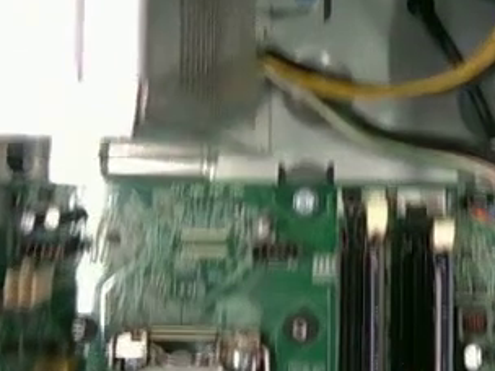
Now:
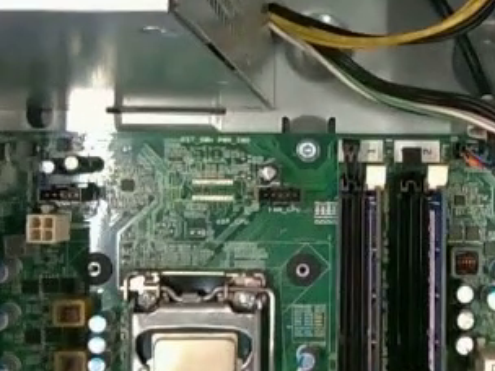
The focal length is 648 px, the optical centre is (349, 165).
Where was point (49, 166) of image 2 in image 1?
[30, 219]
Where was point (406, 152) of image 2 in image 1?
[410, 207]
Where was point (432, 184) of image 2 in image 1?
[438, 241]
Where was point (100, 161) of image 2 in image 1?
[84, 213]
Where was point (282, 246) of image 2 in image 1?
[278, 304]
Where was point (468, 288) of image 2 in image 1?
[476, 348]
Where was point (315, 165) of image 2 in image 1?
[312, 217]
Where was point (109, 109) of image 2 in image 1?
[95, 156]
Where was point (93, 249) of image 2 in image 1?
[77, 307]
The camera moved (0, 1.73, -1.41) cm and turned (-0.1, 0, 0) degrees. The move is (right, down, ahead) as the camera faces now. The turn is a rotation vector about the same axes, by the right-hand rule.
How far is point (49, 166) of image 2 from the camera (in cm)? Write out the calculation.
Match in image 1: (30, 219)
Lens distortion: small
With the camera's turn undone = (30, 219) rotated by (0.1, 0, 0) degrees = (30, 218)
Parallax in y = 218 − 166 = 52 px
Pixels from centre = 218 − 165 = 53 px
Depth = (focal length × move down − pixels from centre × move ahead) / parallax = (648 × 1.73 − 53 × (-1.41)) / 52 = (1121.04 − (-74.73)) / 52 = 1195.77 / 52 = 23.0 cm
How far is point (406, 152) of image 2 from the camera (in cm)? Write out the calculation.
Match in image 1: (410, 207)
Lens distortion: small
With the camera's turn undone = (410, 207) rotated by (0.1, 0, 0) degrees = (410, 206)
Parallax in y = 206 − 152 = 54 px
Pixels from centre = 206 − 165 = 41 px
Depth = (focal length × move down − pixels from centre × move ahead) / parallax = (648 × 1.73 − 41 × (-1.41)) / 54 = (1121.04 − (-57.81)) / 54 = 1178.85 / 54 = 21.8 cm
